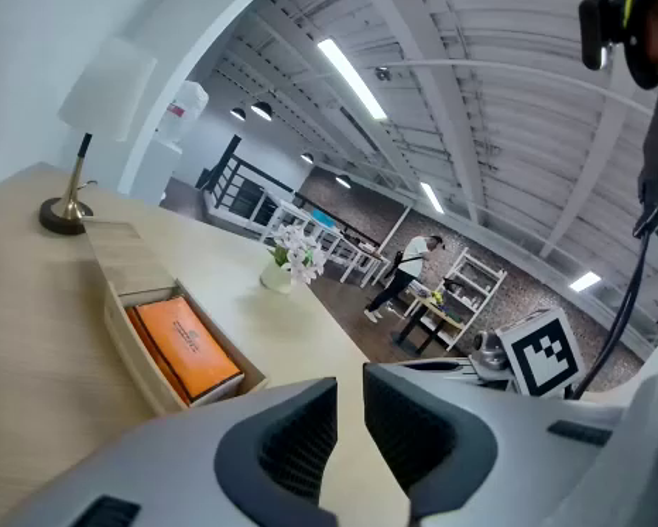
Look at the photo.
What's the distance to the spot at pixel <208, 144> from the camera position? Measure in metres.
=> 4.16m or so.
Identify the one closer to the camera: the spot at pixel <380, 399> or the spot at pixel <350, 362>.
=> The spot at pixel <380, 399> is nearer the lens.
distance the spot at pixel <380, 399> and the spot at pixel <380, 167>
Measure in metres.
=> Estimated: 5.05m.
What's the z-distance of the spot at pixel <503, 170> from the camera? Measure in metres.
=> Maybe 2.28m.
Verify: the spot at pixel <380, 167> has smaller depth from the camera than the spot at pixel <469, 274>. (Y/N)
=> N
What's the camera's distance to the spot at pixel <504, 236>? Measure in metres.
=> Maybe 3.63m.
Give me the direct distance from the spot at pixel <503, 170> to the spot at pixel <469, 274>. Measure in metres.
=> About 2.29m.
